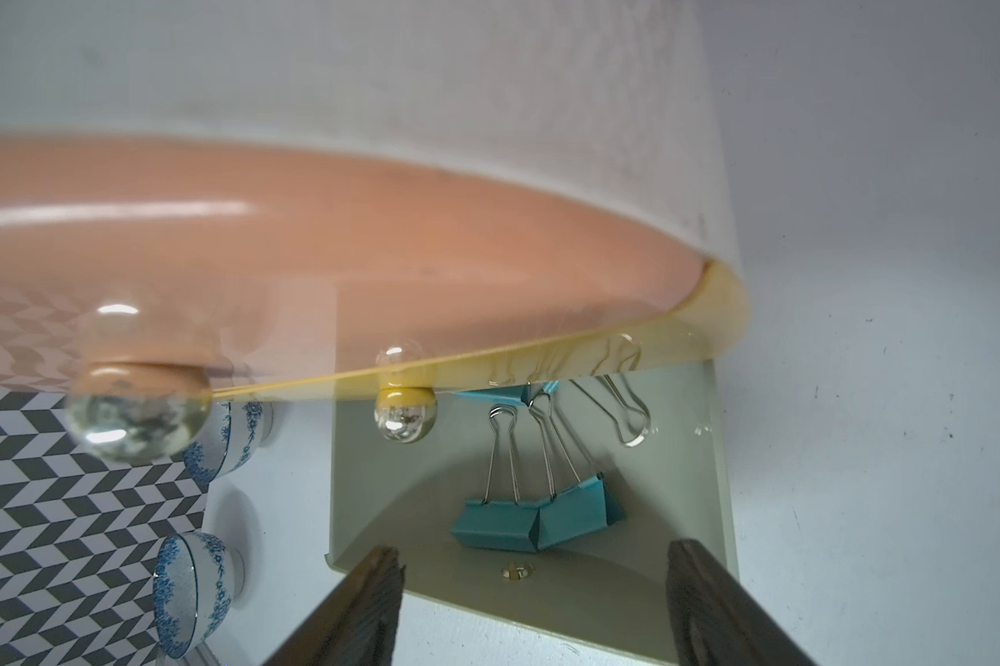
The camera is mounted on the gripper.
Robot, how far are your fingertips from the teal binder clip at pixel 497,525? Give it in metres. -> I'd put it at 0.141 m.
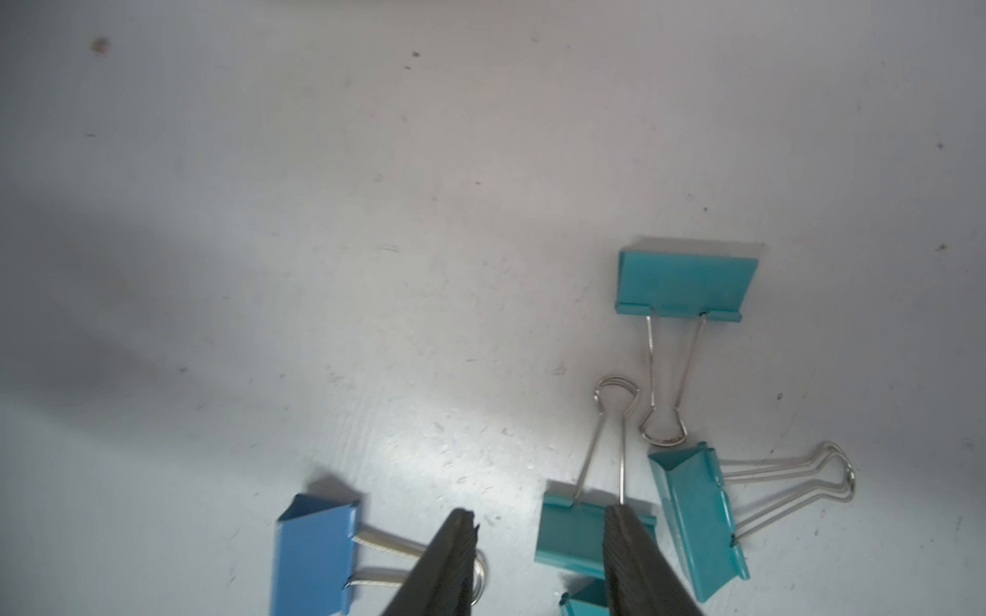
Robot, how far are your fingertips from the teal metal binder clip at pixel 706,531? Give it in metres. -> I'd put it at 0.096 m.
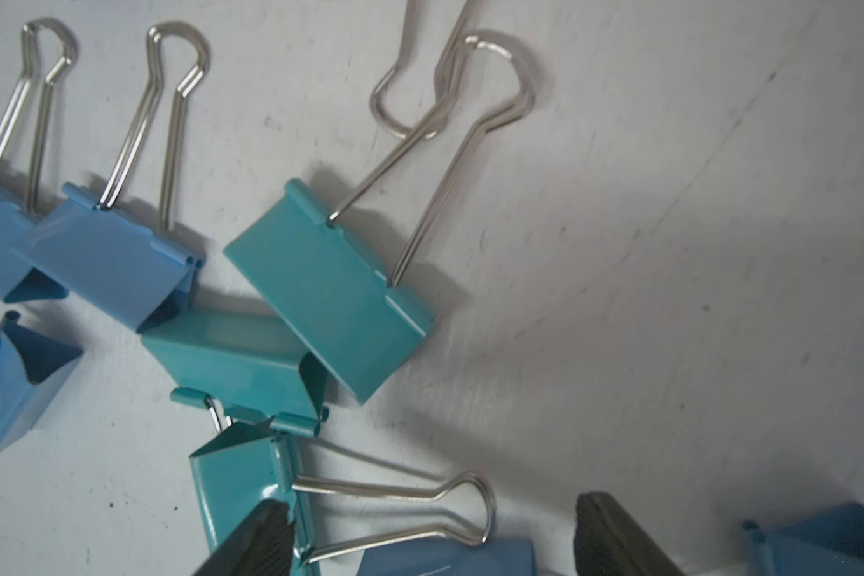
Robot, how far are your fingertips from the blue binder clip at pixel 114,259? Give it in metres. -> I'd put it at 0.103 m.
